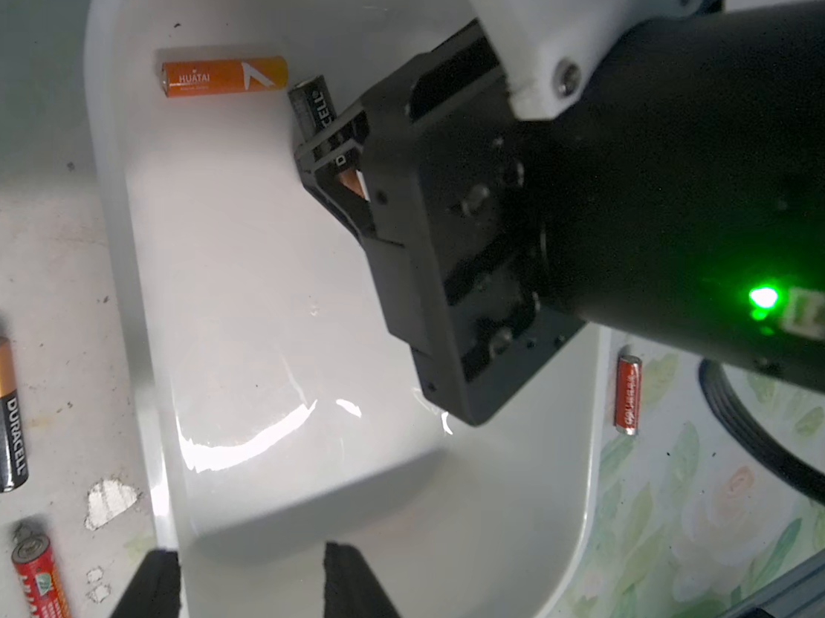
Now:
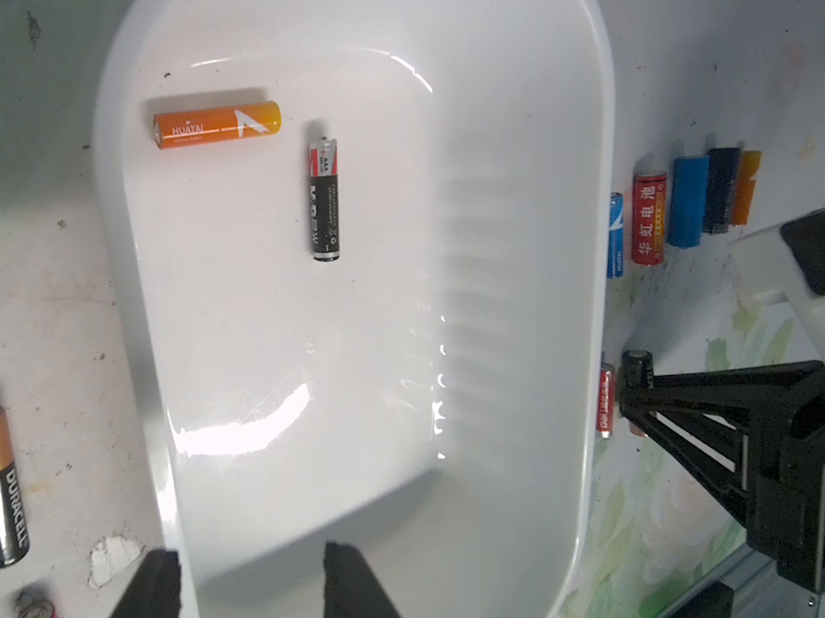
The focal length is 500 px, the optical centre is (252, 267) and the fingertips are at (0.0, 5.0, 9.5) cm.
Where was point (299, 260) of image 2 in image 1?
[303, 219]
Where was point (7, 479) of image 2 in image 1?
[8, 406]
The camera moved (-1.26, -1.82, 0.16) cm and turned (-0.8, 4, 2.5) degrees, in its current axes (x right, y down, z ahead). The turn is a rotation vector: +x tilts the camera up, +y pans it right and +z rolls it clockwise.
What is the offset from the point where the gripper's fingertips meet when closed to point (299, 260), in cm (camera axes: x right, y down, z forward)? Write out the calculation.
Match in image 1: (303, 219)
Lens distortion: small
Corrected for the turn = (303, 219) rotated by (0.8, -4, -2.5) degrees = (266, 211)
Shift in y = 211 - 260 = -49 px
Pixels from centre = 211 - 267 = -56 px
Depth = (focal length × move down - pixels from centre × move ahead) / shift = (500 × (-1.82) - (-56) × 0.16) / (-49) = (-910 - (-8.96)) / (-49) = -901.04 / (-49) = 18.4 cm
Right of the camera = (x - centre x) × depth / focal length = (299 - 252) × 18.4 / 500 = 1.7 cm
Down from the camera = (y - centre y) × depth / focal length = (260 - 267) × 18.4 / 500 = -0.3 cm
Offset = (right, down, depth) - fingertips = (1.7, -0.3, 18.4) - (0.0, 5.0, 9.5) = (1.7, -5.3, 8.9) cm
Between the fingers? no
